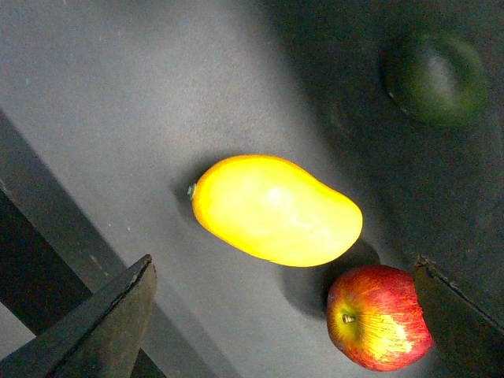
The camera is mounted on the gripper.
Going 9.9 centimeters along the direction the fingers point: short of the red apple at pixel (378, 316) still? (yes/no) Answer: No
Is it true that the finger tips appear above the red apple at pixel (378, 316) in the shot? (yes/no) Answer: Yes
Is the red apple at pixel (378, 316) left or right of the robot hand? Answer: Right
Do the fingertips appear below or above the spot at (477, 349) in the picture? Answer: Above
